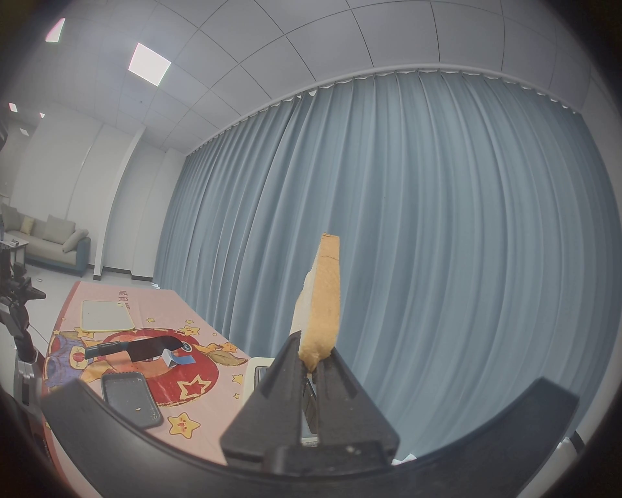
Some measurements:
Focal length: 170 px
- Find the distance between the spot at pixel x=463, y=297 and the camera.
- roughly 0.606 metres
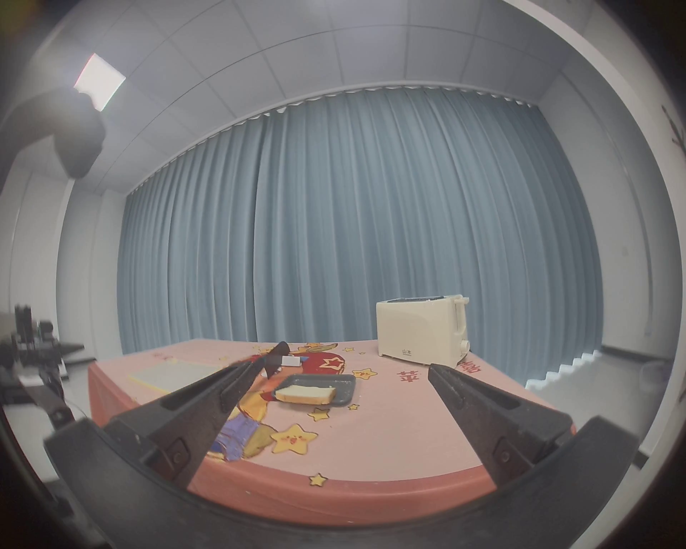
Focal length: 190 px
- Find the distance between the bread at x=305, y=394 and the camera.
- roughly 0.269 metres
